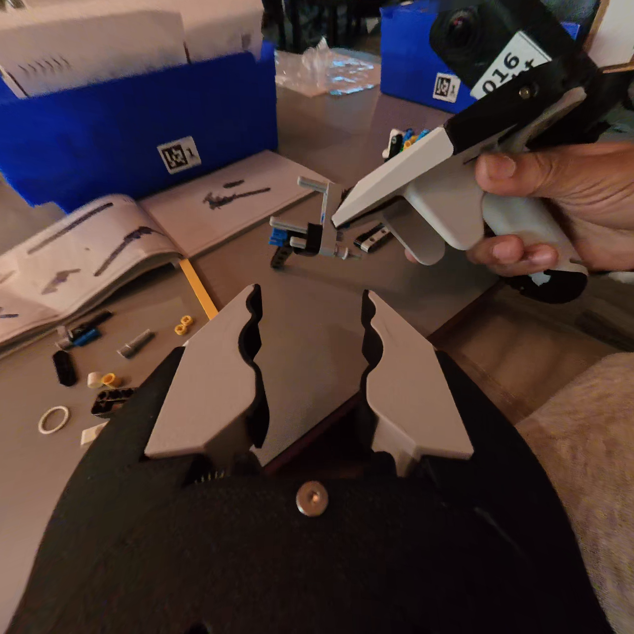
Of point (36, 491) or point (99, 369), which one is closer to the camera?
point (36, 491)

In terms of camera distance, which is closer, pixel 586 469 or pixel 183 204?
pixel 586 469

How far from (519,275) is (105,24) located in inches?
14.41

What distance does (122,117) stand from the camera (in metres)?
0.253

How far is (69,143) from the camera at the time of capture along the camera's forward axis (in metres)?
0.243

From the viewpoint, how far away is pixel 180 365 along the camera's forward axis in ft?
0.279

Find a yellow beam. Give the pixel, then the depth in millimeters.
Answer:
(199, 291), 212 millimeters

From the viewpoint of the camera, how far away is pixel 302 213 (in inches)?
11.03

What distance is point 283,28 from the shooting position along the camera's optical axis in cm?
355.0

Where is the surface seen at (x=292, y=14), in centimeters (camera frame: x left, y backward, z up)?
(31.1, -340.7, 388.1)

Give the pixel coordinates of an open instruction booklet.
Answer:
(103, 247)

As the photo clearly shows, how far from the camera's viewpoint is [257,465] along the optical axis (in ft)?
0.216

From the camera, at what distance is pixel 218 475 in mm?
66

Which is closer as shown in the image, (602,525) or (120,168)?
(602,525)

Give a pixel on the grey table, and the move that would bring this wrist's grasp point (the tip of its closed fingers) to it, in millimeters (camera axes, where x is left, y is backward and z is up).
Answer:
[308, 360], offset (5, -27, -44)

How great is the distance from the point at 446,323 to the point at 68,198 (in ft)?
1.236

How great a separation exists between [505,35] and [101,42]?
0.298 meters

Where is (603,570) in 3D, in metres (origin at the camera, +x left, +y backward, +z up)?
(-0.083, -0.077, -0.073)

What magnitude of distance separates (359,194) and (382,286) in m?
0.097

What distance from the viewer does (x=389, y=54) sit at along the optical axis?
43.5cm
